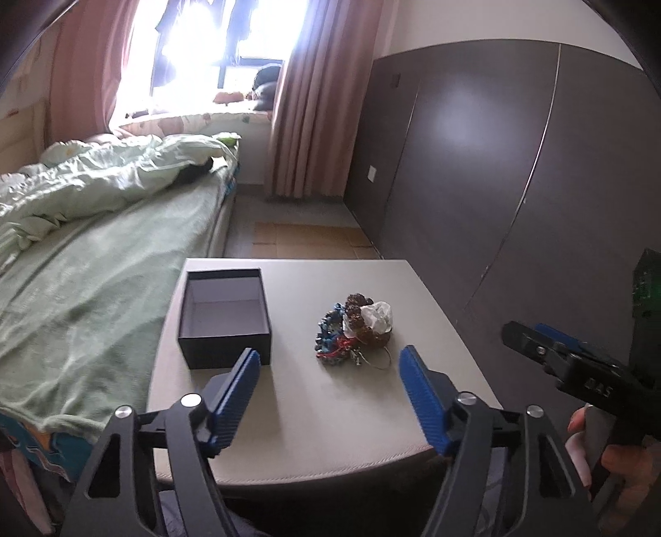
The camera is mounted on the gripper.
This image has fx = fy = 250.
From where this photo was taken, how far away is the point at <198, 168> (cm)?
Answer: about 73.2 centimeters
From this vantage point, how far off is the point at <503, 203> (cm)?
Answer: about 60.4 centimeters
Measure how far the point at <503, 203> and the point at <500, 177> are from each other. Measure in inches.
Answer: about 3.4 inches
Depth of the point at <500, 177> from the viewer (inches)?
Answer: about 23.6 inches
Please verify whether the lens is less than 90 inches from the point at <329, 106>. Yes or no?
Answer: yes
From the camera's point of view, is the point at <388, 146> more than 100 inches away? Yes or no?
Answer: no
